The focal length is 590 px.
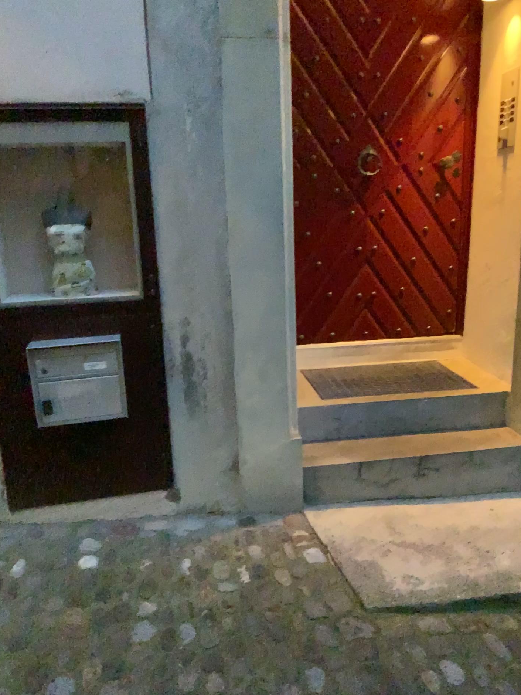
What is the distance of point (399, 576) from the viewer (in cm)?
211

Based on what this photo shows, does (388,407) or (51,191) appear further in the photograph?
(388,407)

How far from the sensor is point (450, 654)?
181cm

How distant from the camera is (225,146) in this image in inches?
85.0

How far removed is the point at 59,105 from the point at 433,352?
2332mm

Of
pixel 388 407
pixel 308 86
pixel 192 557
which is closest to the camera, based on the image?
pixel 192 557

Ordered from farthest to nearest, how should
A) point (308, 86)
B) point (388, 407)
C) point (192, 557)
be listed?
point (308, 86), point (388, 407), point (192, 557)

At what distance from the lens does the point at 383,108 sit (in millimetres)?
3134

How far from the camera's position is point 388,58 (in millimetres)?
3080

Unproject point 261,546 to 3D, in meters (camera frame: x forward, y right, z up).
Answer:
(2.27, 0.00, -0.76)

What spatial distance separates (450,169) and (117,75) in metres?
1.98

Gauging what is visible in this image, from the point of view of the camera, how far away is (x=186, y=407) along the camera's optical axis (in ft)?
7.79

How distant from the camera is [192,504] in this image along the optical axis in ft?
8.12

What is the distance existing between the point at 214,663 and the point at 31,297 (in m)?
1.45

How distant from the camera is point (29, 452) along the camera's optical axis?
89.4 inches

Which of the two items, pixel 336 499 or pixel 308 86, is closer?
pixel 336 499

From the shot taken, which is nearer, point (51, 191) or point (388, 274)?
point (51, 191)

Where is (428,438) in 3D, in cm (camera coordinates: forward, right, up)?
(272, 77, -42)

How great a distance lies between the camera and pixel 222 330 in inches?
91.4

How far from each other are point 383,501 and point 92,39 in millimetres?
2158

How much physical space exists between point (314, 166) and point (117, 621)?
93.4 inches

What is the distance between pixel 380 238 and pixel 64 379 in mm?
1946

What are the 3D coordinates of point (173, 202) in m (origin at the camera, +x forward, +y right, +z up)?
(2.18, -0.33, 0.54)
